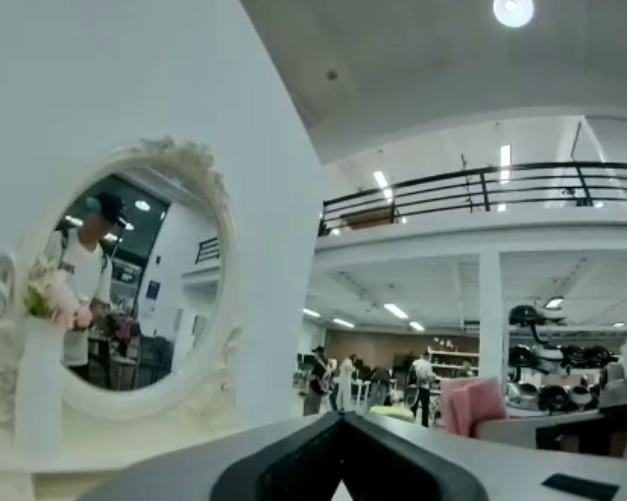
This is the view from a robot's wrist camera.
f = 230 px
By what amount is the point at (293,179) deeper than the point at (245,354)? Answer in a sentence.
From the camera, the point at (293,179) is more distant than the point at (245,354) by 0.39 m.
By what amount is the point at (375,298) deeper than the point at (365,141)? Answer in a sentence.
From the camera, the point at (375,298) is more distant than the point at (365,141) by 0.81 m.
Give me the depth of the point at (351,237). Answer in a sentence.
In camera coordinates, the point at (351,237) has a depth of 3.37 m.
Measure how far the point at (365,141) and the point at (305,219) are from each other. Reply in plain English.
Straight-line distance, the point at (365,141) to the point at (305,219): 3.42 m.
Need the farther of the point at (378,255) and the point at (305,219) from the camera. Answer in a sentence.
Looking at the point at (378,255) and the point at (305,219), the one further back is the point at (378,255).
Compute the norm of the vector from the point at (378,255) to the point at (245,354). Answer in a sentence.
The point at (378,255) and the point at (245,354) sit about 2.58 m from each other.
